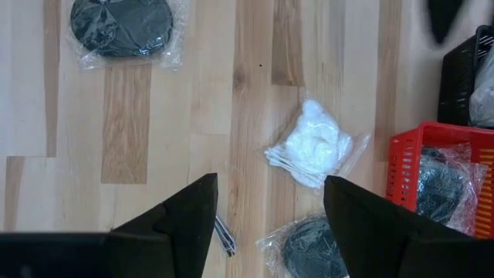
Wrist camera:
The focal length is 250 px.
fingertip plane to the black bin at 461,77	19.1cm.
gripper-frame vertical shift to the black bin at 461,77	2.3cm up.
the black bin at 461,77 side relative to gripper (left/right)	Right.
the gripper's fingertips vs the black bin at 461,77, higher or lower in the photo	Lower.
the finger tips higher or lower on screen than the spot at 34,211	Higher.
